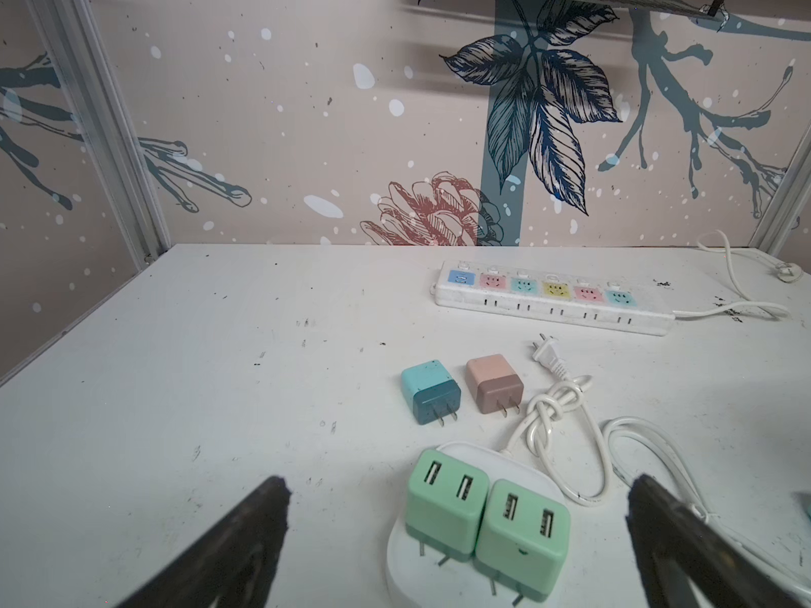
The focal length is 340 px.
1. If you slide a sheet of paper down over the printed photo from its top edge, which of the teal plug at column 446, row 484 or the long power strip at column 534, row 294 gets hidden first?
The long power strip
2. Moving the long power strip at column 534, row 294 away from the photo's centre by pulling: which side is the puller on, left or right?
Right
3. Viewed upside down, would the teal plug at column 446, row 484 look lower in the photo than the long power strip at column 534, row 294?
No
